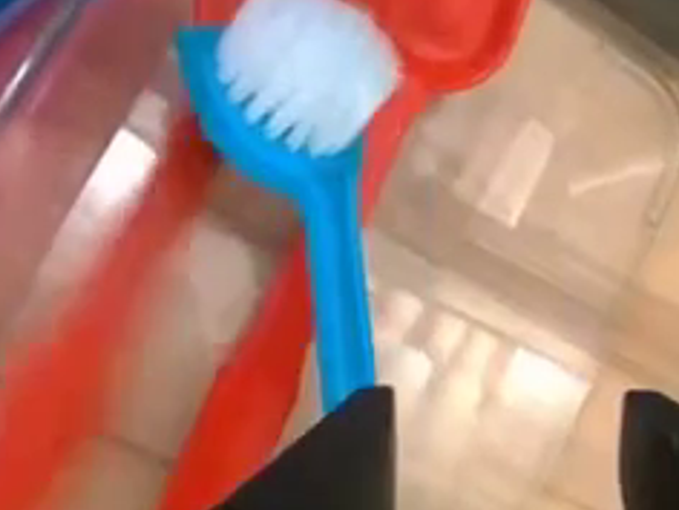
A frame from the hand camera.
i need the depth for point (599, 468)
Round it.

27 cm

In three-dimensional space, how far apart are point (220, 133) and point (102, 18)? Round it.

5 cm

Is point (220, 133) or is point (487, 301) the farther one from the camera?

point (487, 301)

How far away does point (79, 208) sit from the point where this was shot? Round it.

24 cm

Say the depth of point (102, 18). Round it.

24 cm

